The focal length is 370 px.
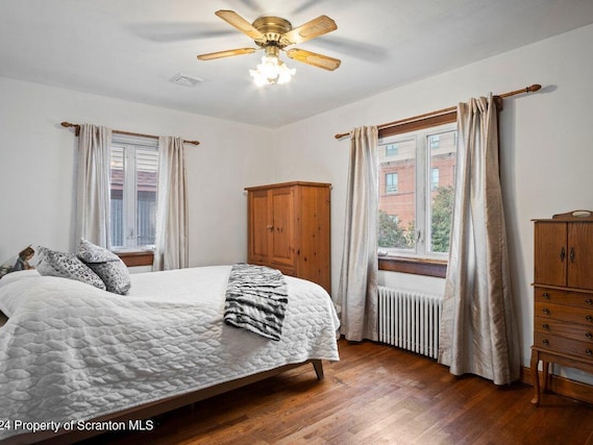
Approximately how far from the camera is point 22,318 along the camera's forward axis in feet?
5.54

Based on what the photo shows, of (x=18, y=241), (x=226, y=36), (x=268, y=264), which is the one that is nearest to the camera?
(x=226, y=36)

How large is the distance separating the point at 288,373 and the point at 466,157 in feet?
7.14

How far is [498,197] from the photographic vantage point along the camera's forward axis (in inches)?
105

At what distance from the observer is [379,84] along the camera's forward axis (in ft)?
11.1

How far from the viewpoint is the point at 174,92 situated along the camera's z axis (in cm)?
359

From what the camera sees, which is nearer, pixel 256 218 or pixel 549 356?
pixel 549 356

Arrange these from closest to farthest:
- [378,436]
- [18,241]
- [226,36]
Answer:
1. [378,436]
2. [226,36]
3. [18,241]

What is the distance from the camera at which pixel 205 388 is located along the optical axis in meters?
2.18

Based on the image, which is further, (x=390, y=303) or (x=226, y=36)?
(x=390, y=303)

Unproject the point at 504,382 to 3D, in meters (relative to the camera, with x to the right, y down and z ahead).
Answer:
(1.49, 1.14, 2.58)

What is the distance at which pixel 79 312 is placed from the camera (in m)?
1.81

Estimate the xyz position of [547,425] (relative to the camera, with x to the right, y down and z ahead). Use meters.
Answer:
(1.47, 1.19, 2.11)

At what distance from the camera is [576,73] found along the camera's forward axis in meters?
2.41

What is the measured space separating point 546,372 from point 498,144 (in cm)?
166

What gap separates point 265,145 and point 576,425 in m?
4.16

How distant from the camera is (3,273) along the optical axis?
293 centimetres

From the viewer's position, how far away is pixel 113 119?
377 cm

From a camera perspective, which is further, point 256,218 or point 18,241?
point 256,218

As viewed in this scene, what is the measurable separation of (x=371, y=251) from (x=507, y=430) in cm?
186

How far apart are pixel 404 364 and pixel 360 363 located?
373 mm

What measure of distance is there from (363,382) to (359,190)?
1795 millimetres

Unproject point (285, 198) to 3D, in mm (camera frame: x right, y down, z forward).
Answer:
(-123, -262, 4020)
